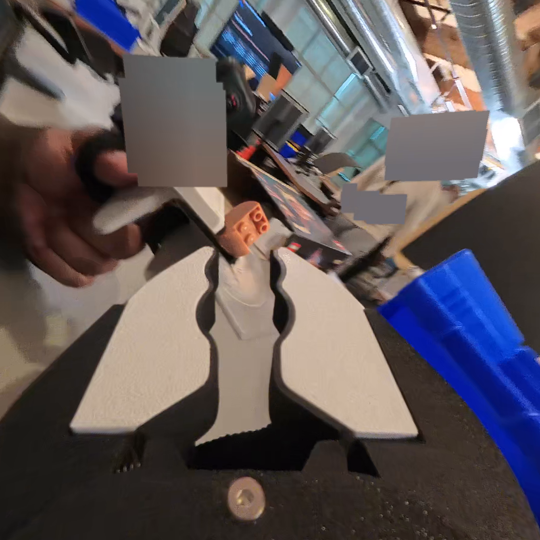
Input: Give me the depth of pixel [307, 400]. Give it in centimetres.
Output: approximately 7 cm
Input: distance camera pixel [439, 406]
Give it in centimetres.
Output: approximately 7 cm
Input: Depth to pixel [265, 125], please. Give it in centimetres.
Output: approximately 220 cm
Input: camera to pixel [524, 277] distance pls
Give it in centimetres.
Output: approximately 60 cm
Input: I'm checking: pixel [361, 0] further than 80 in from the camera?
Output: yes
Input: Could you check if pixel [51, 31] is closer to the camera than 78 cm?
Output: yes
